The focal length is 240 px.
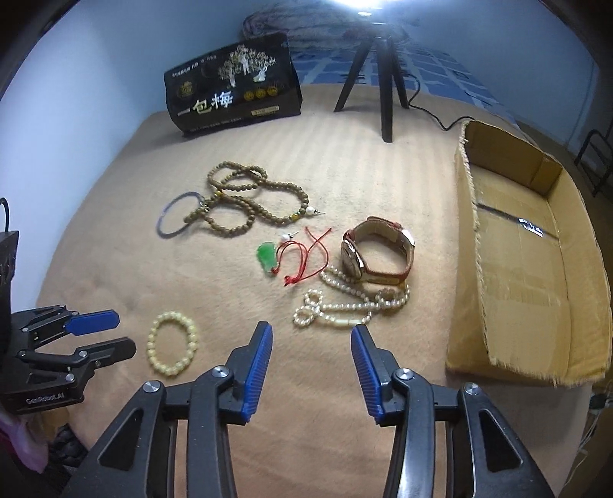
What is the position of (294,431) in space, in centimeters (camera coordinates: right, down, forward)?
(-1.0, 11.9, 13.9)

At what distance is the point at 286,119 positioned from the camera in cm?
33.7

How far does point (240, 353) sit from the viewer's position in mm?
89

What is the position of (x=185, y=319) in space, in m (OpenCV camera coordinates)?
(-0.111, 0.049, 0.189)

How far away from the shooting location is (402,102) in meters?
0.321

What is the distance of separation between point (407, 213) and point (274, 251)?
0.433ft

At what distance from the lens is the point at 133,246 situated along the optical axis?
251 mm

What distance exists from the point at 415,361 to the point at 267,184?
0.755 feet

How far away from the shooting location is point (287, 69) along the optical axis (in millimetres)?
273

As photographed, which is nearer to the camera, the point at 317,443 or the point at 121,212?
the point at 317,443

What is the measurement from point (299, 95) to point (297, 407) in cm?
43.0

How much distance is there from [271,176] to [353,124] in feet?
0.530

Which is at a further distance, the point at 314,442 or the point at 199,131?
the point at 199,131

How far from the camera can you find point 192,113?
0.317 metres

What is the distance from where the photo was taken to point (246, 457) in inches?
5.14

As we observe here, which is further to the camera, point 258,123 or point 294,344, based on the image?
point 258,123

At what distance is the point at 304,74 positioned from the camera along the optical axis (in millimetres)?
496

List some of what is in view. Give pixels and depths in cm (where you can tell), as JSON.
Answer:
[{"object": "pale yellow bead bracelet", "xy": [173, 342]}, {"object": "thin blue bangle", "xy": [174, 218]}, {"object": "black snack bag", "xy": [234, 84], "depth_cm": 29.0}, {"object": "pearl necklace", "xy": [350, 306]}, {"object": "red strap", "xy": [377, 253], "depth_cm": 19.5}, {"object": "brown bead necklace", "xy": [245, 203]}]
